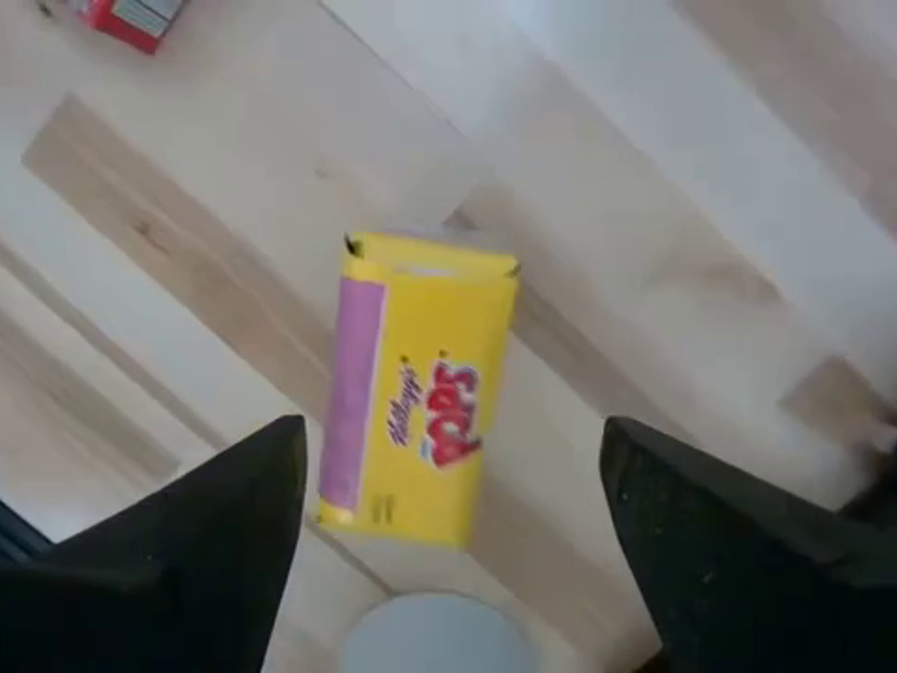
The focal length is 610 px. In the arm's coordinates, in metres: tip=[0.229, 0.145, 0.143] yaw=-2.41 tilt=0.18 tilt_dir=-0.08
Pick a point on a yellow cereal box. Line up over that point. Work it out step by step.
Yellow cereal box: pixel (425, 288)
Going straight down, the gripper lands at: (462, 404)
Gap right in the picture ≈ -0.008 m
Gap up in the picture ≈ 0.026 m
Picture right, in the arm's axes = (cos(yaw), sin(yaw)) = (cos(-2.41), sin(-2.41)) = (-0.744, -0.668)
Picture up, in the arm's axes = (-sin(yaw), cos(yaw)) = (0.668, -0.744)
Move = gap right × picture right + gap up × picture up = -0.008 × (-0.744, -0.668) + 0.026 × (0.668, -0.744) = (0.023, -0.014) m
Goal = tip + move = (0.229, 0.145) + (0.023, -0.014) = (0.252, 0.131) m
Distance to move = √(0.023² + (-0.014)²) = 0.027 m
Lined up to begin with (within 0.02 m)? 0.027 ≥ 0.02, so no
